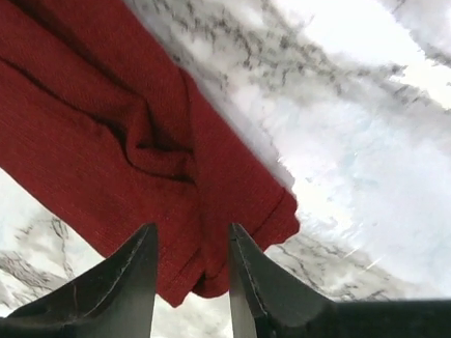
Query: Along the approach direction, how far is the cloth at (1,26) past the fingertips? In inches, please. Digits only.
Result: 2.5
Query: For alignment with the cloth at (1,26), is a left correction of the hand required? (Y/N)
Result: Y.
